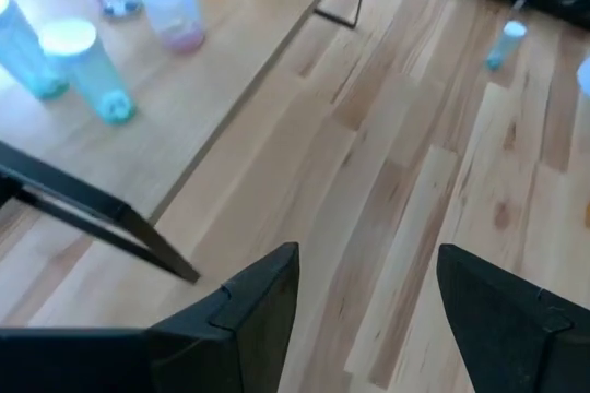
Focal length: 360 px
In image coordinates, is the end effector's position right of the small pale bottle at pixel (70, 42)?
Yes

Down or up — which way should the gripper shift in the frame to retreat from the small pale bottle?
Down

